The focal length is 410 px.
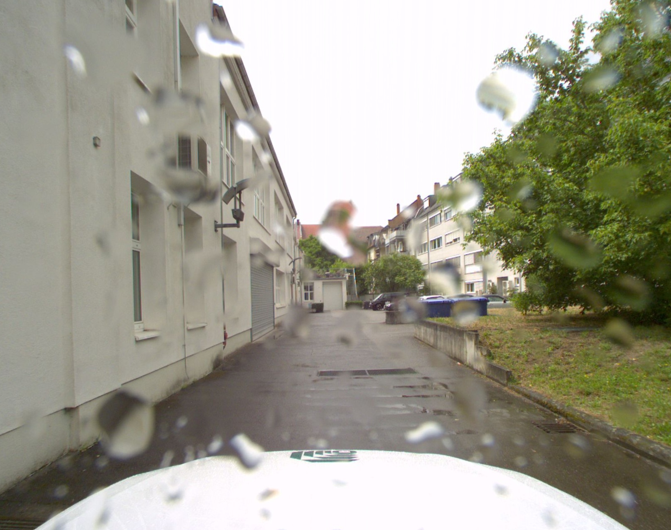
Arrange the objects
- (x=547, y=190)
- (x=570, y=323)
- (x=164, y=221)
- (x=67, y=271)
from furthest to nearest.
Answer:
(x=570, y=323)
(x=547, y=190)
(x=164, y=221)
(x=67, y=271)

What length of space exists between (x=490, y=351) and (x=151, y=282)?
637 cm

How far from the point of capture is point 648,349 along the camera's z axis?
22.6 ft

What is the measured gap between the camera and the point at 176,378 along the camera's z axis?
6.72m

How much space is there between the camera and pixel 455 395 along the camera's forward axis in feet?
31.7

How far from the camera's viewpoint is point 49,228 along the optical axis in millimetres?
3768

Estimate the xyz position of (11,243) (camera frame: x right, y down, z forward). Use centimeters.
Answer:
(-273, -18, 331)

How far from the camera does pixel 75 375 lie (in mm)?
3878

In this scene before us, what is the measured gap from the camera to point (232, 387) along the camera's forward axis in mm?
7472

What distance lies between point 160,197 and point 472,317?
1012 cm

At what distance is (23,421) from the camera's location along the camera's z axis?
10.6 ft

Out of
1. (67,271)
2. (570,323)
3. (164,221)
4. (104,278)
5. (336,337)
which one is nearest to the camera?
(67,271)

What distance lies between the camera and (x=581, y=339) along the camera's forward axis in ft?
25.7

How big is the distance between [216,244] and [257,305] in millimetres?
6321

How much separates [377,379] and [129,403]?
15.4 feet

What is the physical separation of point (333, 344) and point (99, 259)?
966 cm

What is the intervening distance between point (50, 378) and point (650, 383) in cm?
739

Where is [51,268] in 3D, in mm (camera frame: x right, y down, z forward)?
(-2734, 38, 3777)

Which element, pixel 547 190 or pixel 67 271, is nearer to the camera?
pixel 67 271

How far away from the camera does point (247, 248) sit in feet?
46.8

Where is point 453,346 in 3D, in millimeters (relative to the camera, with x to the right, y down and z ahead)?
(2845, 1976, 9941)
